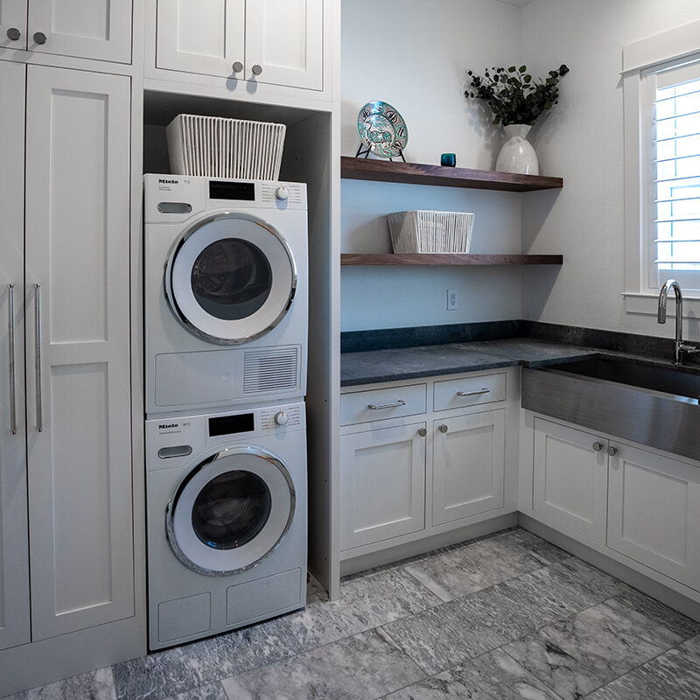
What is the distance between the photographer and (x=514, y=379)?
2.84 m

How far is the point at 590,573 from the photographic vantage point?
101 inches

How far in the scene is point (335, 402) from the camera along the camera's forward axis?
228cm

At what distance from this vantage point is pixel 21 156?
5.65 feet

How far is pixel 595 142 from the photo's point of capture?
307 cm

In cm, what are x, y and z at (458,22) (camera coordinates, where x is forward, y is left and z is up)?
(319, -56, 168)

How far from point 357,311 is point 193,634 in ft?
5.14

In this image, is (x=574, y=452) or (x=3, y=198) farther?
(x=574, y=452)

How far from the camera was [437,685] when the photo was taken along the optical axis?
6.23 ft

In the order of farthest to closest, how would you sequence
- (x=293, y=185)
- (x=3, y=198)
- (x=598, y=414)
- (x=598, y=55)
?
(x=598, y=55) > (x=598, y=414) > (x=293, y=185) > (x=3, y=198)

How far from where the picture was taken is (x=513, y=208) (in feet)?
11.4

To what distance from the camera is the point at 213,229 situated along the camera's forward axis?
1.93 meters

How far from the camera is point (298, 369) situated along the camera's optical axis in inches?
84.5

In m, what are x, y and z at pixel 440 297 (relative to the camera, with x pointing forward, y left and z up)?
(3.27, -0.48, 0.27)

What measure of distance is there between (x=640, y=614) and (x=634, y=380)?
107 centimetres

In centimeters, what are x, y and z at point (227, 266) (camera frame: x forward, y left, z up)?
(202, 40, 27)

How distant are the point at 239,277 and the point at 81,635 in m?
1.23

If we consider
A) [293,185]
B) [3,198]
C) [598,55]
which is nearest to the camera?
[3,198]

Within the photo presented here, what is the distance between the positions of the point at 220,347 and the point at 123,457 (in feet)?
1.47

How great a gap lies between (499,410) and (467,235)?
865 mm

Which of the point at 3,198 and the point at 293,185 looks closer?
the point at 3,198

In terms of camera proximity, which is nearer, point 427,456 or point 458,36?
point 427,456

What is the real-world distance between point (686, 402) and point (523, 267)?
5.08 ft
